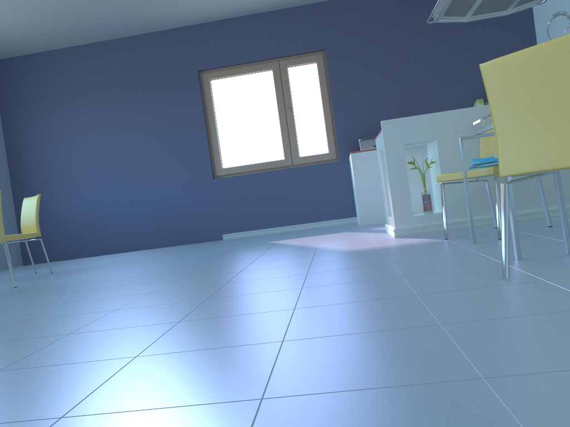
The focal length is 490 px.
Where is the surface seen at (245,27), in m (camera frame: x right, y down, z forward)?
(-0.45, -2.11, 5.61)

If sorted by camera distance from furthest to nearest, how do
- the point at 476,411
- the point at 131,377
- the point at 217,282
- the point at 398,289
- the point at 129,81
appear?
1. the point at 129,81
2. the point at 217,282
3. the point at 398,289
4. the point at 131,377
5. the point at 476,411

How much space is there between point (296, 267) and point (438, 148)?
141cm

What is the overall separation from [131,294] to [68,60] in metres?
4.46

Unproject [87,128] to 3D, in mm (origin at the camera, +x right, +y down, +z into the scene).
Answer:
(-2344, -1005, 5847)

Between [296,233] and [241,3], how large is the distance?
252 centimetres

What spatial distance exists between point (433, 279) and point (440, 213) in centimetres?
166

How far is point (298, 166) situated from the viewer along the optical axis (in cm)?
567

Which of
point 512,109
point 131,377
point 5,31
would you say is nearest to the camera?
point 131,377

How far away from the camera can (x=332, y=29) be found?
551 centimetres

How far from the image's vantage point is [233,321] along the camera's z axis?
1542 millimetres

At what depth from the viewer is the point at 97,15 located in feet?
16.6

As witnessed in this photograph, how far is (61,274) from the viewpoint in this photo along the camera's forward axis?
4074 millimetres

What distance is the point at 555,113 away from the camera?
1.43 meters

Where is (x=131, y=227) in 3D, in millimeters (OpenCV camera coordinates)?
(-1814, 168, 5839)

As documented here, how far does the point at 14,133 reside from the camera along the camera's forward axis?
19.5ft

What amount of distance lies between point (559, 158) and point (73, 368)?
1464 mm

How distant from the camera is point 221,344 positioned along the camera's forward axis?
1.29 meters

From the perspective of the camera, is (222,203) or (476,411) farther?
(222,203)

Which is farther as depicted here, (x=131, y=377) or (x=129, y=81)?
(x=129, y=81)

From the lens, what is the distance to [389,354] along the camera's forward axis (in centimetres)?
104

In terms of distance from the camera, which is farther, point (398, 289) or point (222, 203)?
point (222, 203)

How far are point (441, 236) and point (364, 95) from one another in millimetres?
2841
